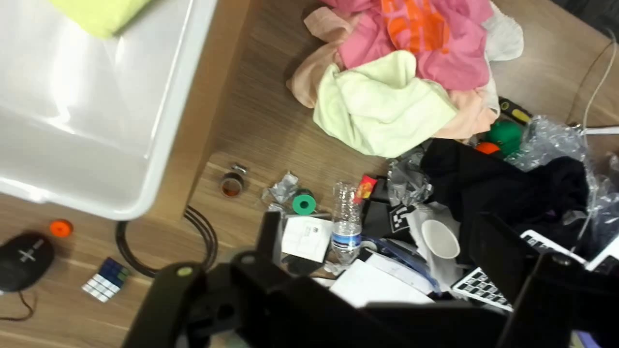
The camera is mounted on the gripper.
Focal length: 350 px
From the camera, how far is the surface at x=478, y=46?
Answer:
Looks like 599mm.
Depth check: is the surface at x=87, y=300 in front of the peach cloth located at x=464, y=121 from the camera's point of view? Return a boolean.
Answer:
False
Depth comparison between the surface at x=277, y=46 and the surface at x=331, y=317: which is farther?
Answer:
The surface at x=277, y=46, it's more distant.
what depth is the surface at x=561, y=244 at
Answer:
That's 689mm.
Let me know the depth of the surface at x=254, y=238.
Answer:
Around 803mm.
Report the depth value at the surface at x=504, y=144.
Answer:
704mm.
